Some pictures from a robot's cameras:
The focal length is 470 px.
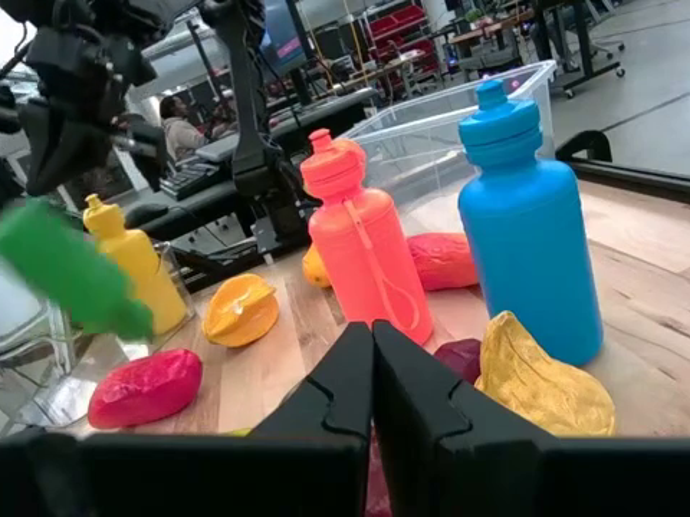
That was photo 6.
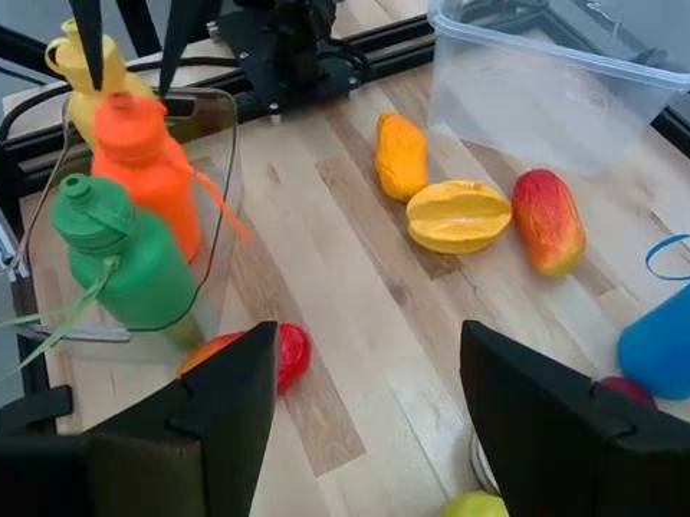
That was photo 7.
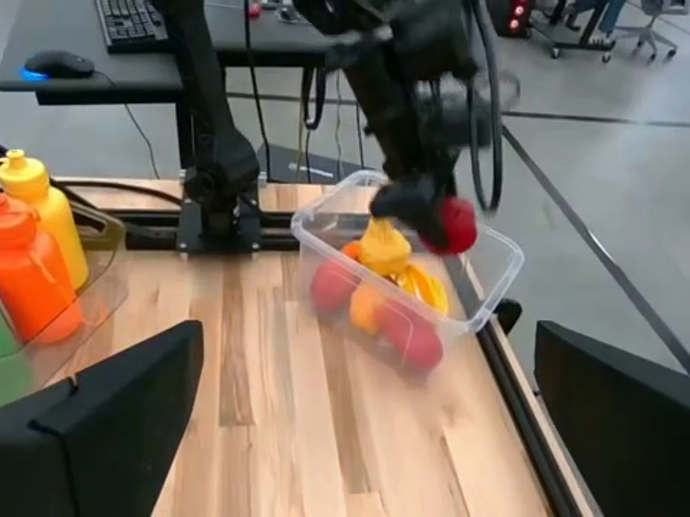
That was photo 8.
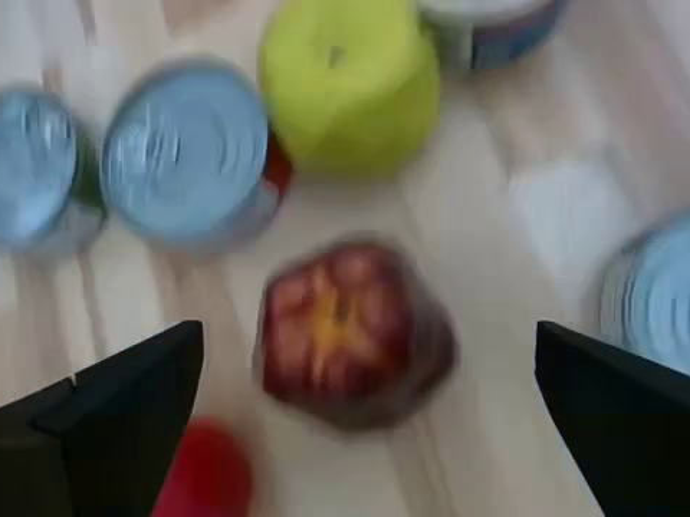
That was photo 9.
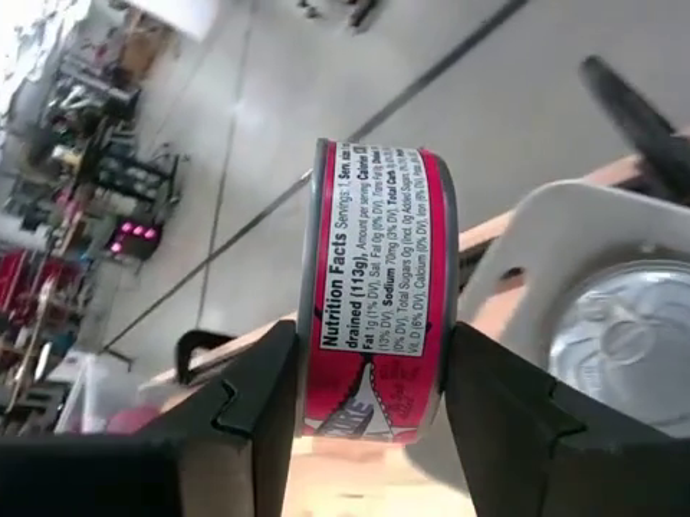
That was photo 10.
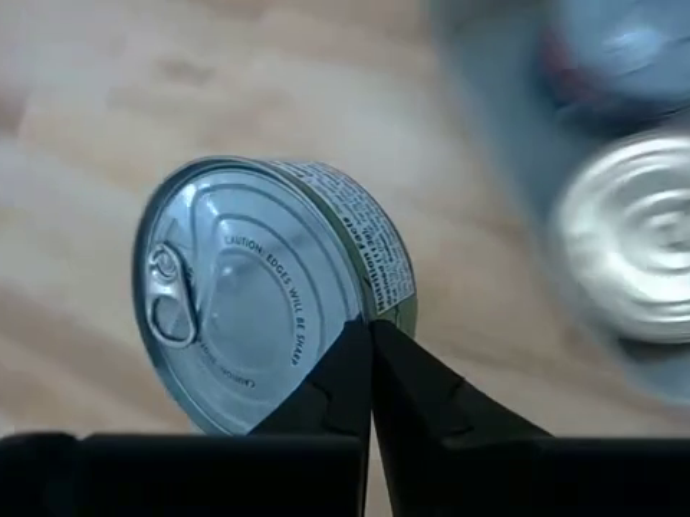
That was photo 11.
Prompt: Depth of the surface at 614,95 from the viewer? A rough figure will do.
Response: ~19 centimetres.

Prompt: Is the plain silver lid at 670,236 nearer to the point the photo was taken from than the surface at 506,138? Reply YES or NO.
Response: YES.

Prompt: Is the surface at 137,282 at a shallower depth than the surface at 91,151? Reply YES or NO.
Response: YES.

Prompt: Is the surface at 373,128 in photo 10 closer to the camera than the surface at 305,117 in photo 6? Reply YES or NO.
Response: NO.

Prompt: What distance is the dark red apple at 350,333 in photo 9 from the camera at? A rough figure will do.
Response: ~13 centimetres.

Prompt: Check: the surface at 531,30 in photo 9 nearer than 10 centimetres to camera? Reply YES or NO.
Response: NO.

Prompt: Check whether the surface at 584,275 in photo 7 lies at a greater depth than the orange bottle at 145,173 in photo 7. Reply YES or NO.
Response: YES.

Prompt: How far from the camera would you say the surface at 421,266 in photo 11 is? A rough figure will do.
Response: ~26 centimetres.

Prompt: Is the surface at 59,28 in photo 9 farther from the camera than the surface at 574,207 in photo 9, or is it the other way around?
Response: The surface at 59,28 in photo 9.

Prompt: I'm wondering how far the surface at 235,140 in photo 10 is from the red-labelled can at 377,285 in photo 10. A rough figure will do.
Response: ~398 centimetres.

